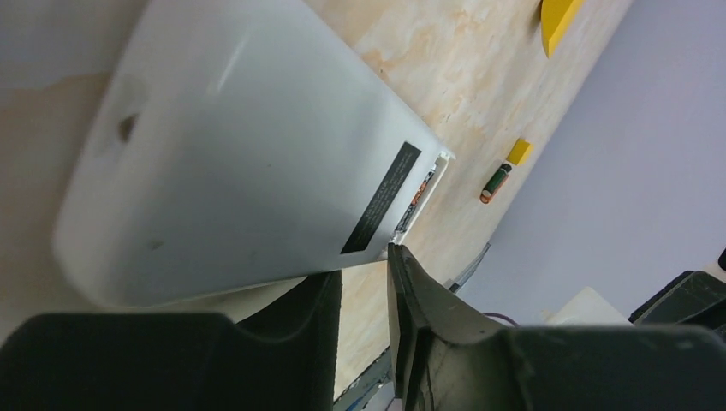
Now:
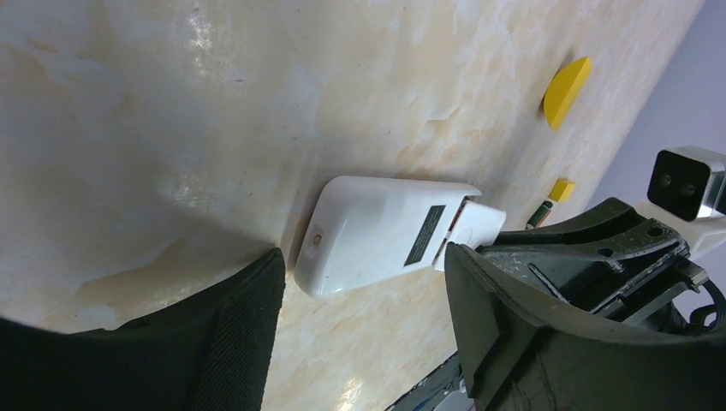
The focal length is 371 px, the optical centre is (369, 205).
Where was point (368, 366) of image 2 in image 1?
hidden
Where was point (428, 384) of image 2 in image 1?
[361, 382]
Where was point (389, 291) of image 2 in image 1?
hidden
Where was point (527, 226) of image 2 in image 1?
[483, 193]
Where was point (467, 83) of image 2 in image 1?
out of view
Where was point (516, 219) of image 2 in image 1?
[474, 184]
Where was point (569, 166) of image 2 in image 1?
[530, 124]
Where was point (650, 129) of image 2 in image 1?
[592, 98]
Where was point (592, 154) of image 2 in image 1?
[547, 115]
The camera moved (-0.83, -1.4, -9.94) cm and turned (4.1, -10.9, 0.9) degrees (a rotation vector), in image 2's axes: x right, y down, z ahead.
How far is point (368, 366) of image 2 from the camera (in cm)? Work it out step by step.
In image 1: hidden, so can't triangulate
Estimated depth ≈ 28.8 cm
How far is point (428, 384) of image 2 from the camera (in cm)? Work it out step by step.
In image 1: (361, 382)
Lens distortion: small
With the camera's turn undone = (361, 382) rotated by (-4.1, 10.9, -0.9) degrees = (436, 418)
Disparity in y = 418 − 384 = 34 px
Pixels from centre = 418 − 205 = 213 px
Depth = (focal length × move down − pixels from centre × move ahead) / disparity = (371 × (-1.4) − 213 × (-9.94)) / 34 = (-519.4 − (-2117.22)) / 34 = 1597.82 / 34 = 47.0 cm
